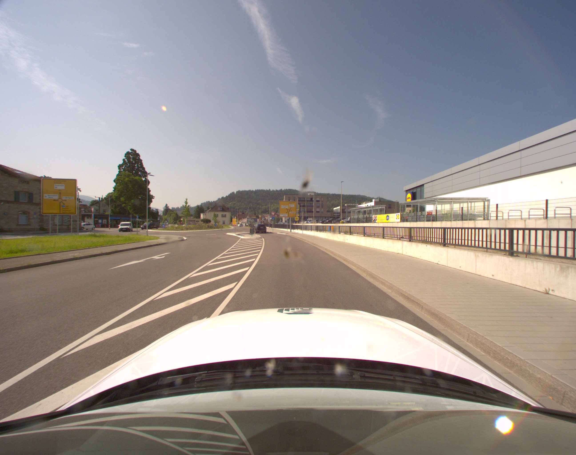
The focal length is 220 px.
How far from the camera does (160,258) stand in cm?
1054

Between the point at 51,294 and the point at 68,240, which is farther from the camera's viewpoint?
the point at 68,240

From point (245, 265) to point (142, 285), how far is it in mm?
3490

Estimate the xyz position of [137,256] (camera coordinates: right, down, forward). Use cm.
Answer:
(-850, 161, 1181)

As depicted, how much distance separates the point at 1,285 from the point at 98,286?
2.88 meters

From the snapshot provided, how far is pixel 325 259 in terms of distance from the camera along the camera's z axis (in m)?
9.79

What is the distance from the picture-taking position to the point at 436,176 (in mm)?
29819

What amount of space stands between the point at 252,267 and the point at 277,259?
2.03 metres

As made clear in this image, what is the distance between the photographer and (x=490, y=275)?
578 cm

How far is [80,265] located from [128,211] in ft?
284

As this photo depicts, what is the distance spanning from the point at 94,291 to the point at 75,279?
7.11ft

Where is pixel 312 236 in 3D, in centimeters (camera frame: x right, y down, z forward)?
(254, 119, 2627)

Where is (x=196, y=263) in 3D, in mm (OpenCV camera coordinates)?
(-3971, 1542, 8949)

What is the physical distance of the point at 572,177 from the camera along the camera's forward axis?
1493cm

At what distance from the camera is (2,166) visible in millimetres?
34469

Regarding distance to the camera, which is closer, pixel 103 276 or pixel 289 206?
pixel 103 276

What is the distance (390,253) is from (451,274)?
4294mm

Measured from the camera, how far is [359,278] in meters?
6.22

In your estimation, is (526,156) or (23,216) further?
(23,216)

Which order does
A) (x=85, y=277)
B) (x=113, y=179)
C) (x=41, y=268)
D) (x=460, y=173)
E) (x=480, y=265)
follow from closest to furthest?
1. (x=480, y=265)
2. (x=85, y=277)
3. (x=41, y=268)
4. (x=460, y=173)
5. (x=113, y=179)

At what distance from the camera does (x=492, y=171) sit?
827 inches

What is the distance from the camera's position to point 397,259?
882 centimetres

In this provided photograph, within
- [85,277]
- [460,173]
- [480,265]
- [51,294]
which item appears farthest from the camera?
[460,173]
